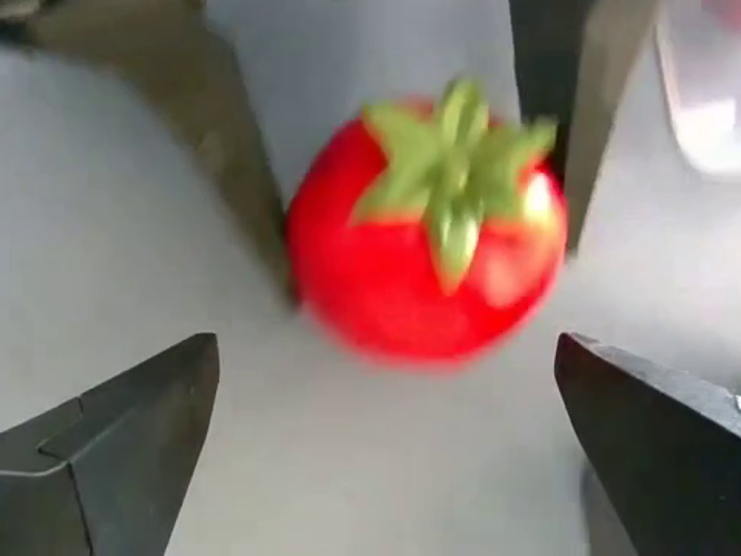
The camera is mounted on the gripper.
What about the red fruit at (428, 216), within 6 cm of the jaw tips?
Yes
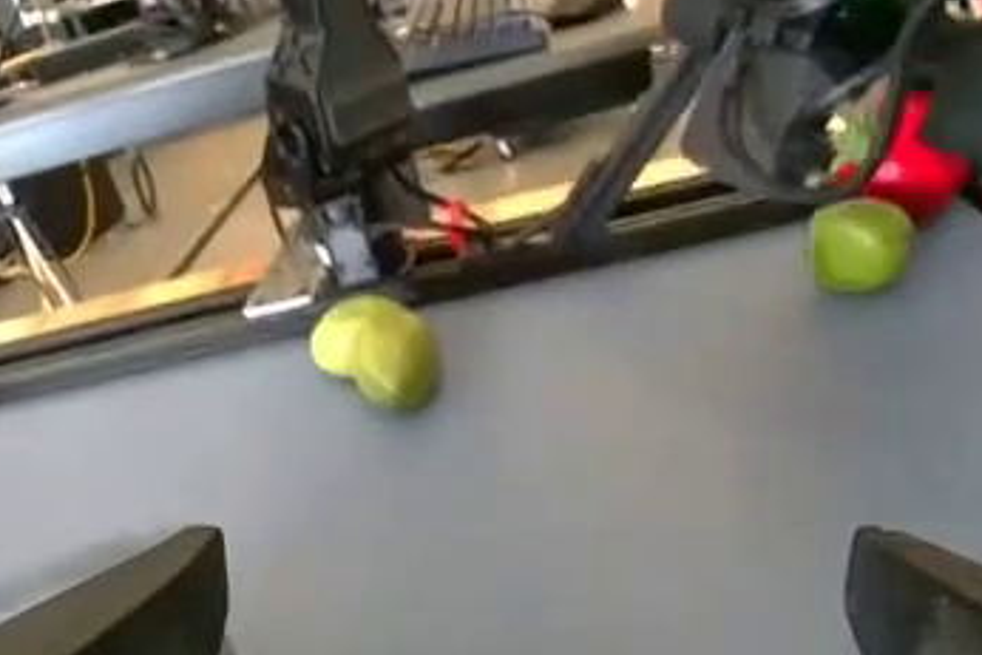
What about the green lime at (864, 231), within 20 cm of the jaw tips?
No
